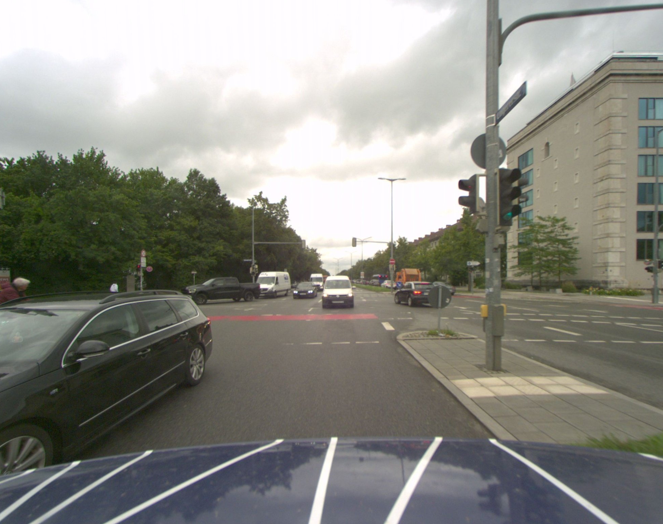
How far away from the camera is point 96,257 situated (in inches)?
1131

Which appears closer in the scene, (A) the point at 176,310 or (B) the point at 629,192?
(A) the point at 176,310

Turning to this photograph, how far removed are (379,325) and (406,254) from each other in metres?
64.8

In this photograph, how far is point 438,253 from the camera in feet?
155

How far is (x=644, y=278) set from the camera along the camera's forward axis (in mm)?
30699

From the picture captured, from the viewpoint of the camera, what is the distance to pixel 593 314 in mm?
16165

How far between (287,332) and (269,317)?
4.30 metres

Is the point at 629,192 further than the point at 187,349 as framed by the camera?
Yes

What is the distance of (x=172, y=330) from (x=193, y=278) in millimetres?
35137

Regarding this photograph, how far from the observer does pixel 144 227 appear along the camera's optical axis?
109 ft

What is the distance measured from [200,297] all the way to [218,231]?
799 inches

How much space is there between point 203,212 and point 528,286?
45412 millimetres

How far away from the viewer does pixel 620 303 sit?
23.6 metres

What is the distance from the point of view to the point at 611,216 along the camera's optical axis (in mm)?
31080

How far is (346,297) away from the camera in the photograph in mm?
17494

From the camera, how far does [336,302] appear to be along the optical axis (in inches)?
642

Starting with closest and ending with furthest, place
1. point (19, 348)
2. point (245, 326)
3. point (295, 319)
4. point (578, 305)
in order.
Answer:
1. point (19, 348)
2. point (245, 326)
3. point (295, 319)
4. point (578, 305)

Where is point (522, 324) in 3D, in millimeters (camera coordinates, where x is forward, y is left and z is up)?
(11595, -7325, -2408)

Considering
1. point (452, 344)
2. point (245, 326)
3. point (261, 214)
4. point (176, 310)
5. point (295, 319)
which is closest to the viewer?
point (176, 310)

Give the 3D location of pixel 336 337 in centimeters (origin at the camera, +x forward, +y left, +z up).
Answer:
(913, -15, -228)

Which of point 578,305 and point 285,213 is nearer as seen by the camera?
point 578,305

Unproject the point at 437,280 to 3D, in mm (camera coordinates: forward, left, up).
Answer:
(77493, -26693, -4835)

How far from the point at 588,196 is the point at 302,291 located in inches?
1292
